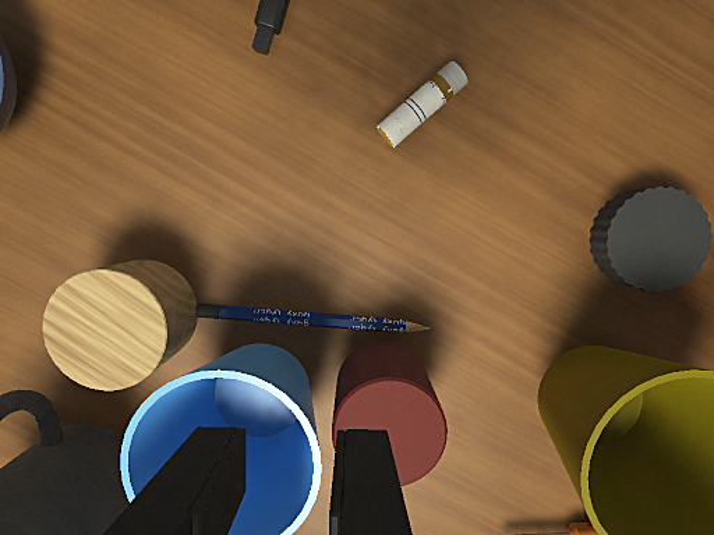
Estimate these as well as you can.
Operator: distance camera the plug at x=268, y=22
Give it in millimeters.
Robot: 245
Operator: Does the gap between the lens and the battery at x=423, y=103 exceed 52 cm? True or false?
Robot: False
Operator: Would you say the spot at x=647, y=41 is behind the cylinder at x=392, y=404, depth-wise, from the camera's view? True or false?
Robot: True
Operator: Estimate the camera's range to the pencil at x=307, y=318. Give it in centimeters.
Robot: 26.5
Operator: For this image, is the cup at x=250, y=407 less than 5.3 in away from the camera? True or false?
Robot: False
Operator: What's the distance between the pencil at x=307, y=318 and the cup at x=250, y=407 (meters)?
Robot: 0.062
